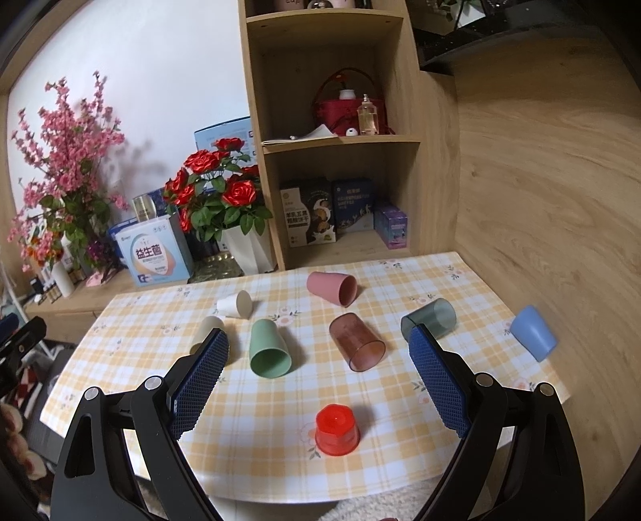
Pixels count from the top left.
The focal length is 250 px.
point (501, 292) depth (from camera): 48.1 cm
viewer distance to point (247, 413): 34.1 cm
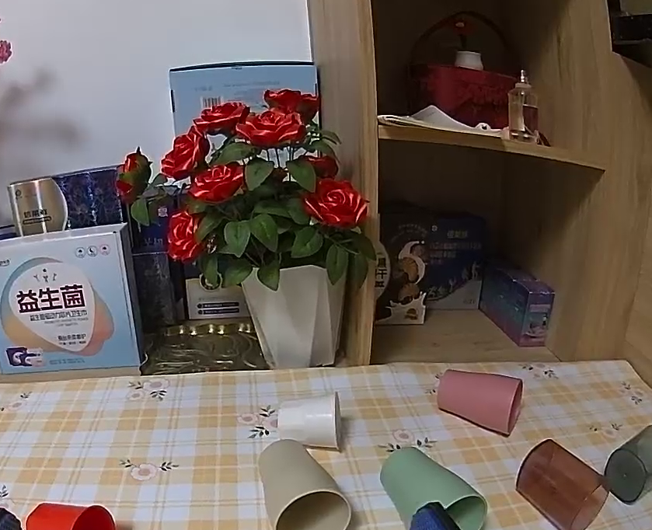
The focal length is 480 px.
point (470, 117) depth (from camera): 83.0 cm
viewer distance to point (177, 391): 63.0 cm
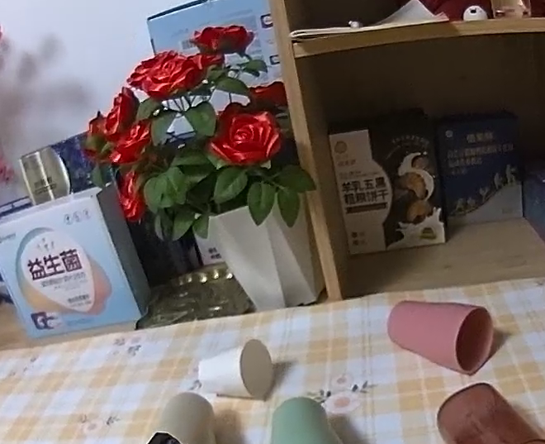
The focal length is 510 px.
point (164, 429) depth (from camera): 43.8 cm
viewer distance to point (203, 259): 102.1 cm
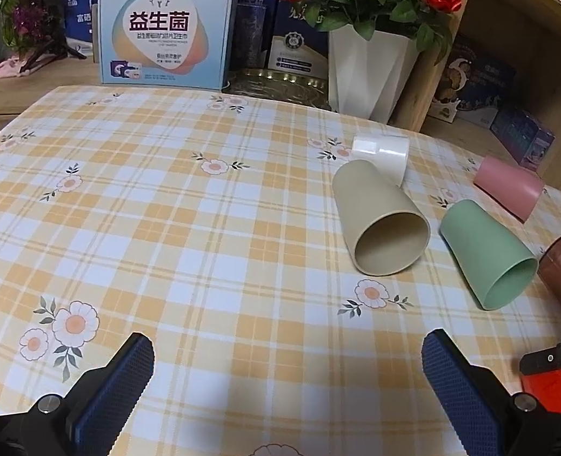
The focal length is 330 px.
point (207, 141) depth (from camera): 40.4 cm
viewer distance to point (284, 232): 30.9 cm
